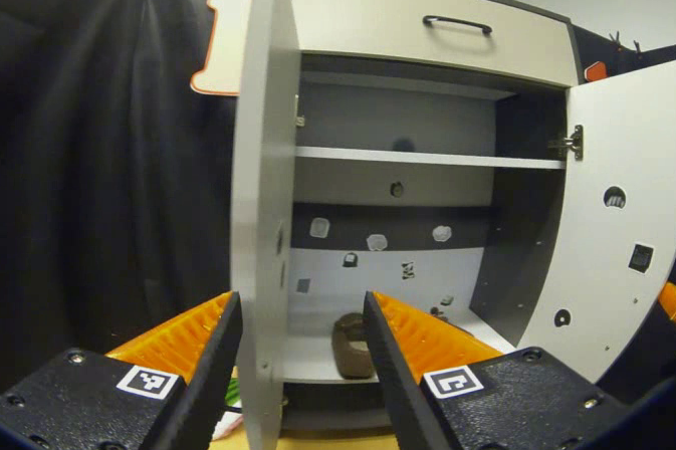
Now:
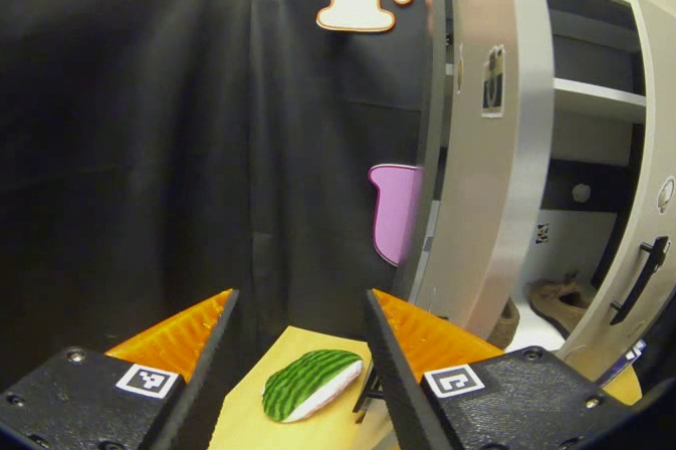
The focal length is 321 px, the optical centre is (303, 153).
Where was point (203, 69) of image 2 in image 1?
[86, 134]
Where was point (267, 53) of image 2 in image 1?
[147, 112]
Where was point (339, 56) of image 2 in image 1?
[211, 118]
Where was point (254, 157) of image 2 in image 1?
[137, 210]
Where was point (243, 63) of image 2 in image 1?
[124, 123]
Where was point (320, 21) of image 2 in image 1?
[194, 85]
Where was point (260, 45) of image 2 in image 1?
[141, 104]
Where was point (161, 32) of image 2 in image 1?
[48, 103]
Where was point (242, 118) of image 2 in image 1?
[124, 175]
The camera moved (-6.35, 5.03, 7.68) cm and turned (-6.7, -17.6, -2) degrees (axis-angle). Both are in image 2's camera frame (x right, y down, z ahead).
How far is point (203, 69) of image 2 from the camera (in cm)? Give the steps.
Same point in image 1: (86, 134)
Lens distortion: too large to triangulate
Depth ≈ 55.0 cm
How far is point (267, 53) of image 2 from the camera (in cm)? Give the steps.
Same point in image 1: (147, 112)
Lens distortion: too large to triangulate
Depth ≈ 70.6 cm
